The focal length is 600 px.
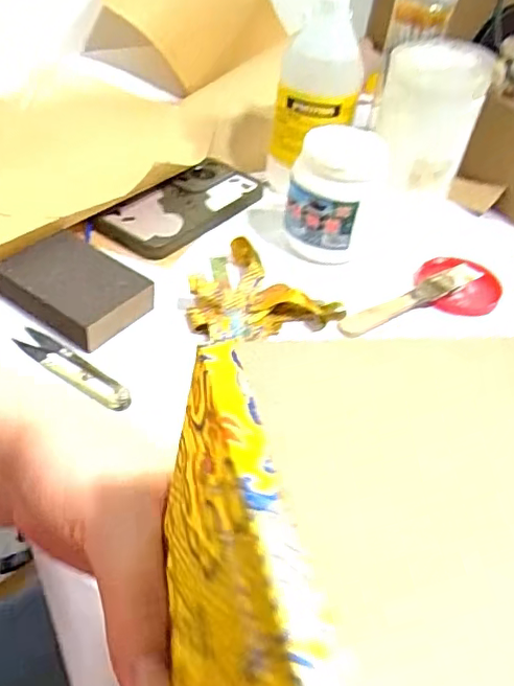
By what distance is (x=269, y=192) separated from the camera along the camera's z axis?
0.60m

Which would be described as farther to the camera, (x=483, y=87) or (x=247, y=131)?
(x=247, y=131)

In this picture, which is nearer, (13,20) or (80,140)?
(80,140)

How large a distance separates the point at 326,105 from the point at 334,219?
117 millimetres

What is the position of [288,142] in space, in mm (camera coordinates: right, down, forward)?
(29, -183, 559)

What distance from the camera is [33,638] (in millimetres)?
425

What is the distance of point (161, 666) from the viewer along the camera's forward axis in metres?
0.18

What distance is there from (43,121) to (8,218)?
89 millimetres

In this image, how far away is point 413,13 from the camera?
554 mm

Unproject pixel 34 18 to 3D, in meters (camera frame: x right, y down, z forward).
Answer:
(-0.252, -0.367, 0.695)

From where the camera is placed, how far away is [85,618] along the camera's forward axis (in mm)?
272

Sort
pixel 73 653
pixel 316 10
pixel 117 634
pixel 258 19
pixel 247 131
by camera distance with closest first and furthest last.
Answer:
pixel 117 634, pixel 73 653, pixel 316 10, pixel 247 131, pixel 258 19

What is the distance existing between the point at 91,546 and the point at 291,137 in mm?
454

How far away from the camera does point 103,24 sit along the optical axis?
60.7 cm

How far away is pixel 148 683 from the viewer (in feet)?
0.59

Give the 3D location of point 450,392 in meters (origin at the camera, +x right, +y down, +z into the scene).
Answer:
(0.059, 0.015, 0.183)

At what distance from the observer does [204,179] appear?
0.58 meters

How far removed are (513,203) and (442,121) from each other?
5.97 inches

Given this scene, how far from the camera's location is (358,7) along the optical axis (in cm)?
79.2

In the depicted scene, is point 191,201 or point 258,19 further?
point 258,19

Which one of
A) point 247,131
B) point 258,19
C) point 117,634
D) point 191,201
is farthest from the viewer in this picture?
point 258,19

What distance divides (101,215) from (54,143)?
76mm

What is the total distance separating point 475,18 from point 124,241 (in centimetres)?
52.9
